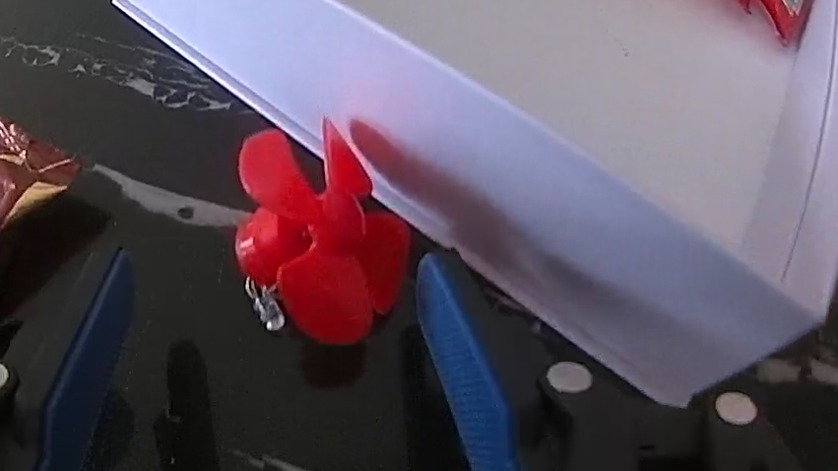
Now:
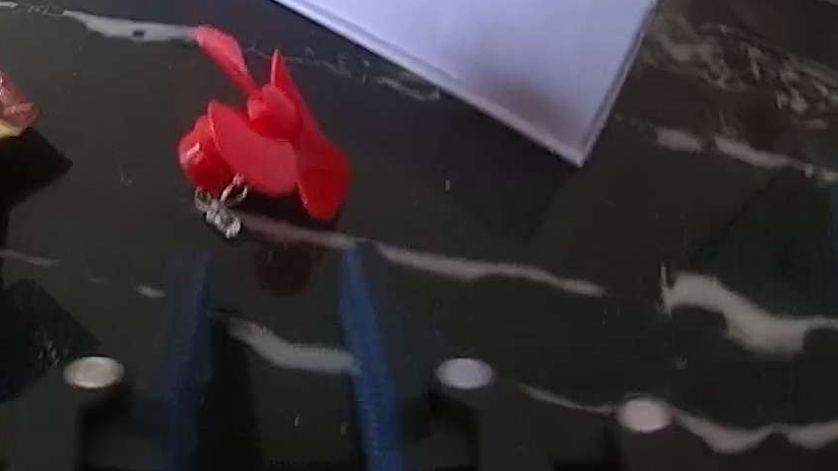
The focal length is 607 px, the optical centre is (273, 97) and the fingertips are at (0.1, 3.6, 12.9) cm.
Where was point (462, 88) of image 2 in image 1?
[551, 316]
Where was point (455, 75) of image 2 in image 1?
[542, 300]
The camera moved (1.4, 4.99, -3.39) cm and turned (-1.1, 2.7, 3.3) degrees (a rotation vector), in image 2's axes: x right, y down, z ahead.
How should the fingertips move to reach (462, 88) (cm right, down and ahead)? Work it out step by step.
Match in image 1: (551, 316)
Lens distortion: too large to triangulate
Estimated depth ~ 16.1 cm
Right of the camera ~ 5.2 cm
Down from the camera ~ -0.3 cm
Offset = (right, down, depth) - fingertips = (5.2, -0.3, 16.1) - (0.1, 3.6, 12.9) = (5.1, -3.9, 3.2) cm
Between the fingers? no
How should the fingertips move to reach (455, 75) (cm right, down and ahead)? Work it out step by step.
Match in image 1: (542, 300)
Lens distortion: too large to triangulate
Estimated depth ~ 16.1 cm
Right of the camera ~ 5.0 cm
Down from the camera ~ -0.6 cm
Offset = (right, down, depth) - fingertips = (5.0, -0.6, 16.1) - (0.1, 3.6, 12.9) = (4.9, -4.2, 3.2) cm
Between the fingers? no
